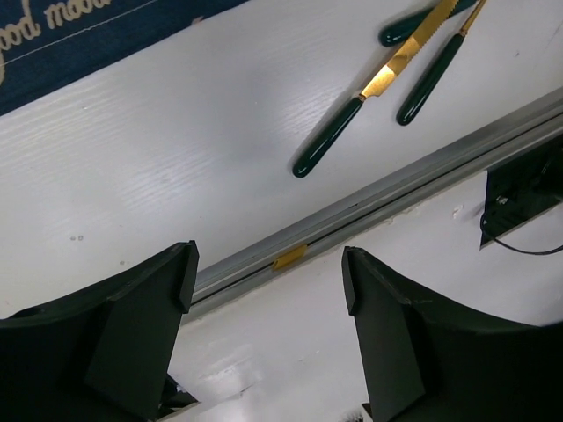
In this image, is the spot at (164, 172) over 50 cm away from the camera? no
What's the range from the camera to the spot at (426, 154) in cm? approx. 34.9 cm
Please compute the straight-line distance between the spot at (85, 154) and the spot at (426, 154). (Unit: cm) approx. 30.4 cm
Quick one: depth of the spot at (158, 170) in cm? approx. 26.2 cm
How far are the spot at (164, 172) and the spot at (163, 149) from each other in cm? approx. 1.9 cm
